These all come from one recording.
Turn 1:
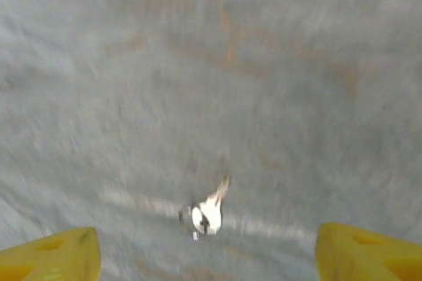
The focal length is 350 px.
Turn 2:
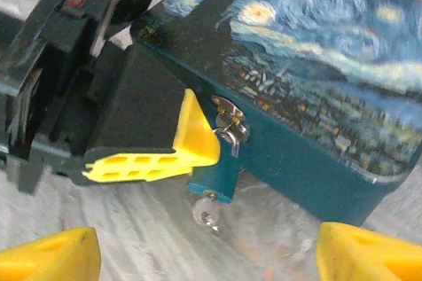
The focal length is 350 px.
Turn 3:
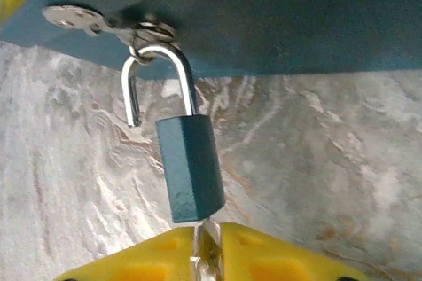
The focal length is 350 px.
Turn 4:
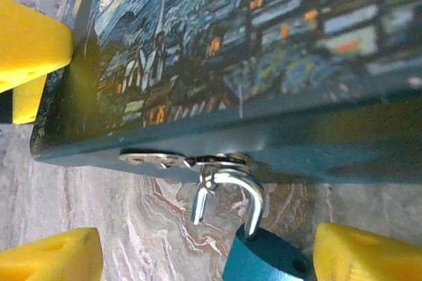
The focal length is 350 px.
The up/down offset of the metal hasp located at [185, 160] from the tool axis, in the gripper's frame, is 0.02 m up.
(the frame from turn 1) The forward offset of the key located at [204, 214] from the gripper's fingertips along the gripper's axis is 0.06 m.
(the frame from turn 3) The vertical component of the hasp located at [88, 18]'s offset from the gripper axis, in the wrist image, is 0.06 m up.
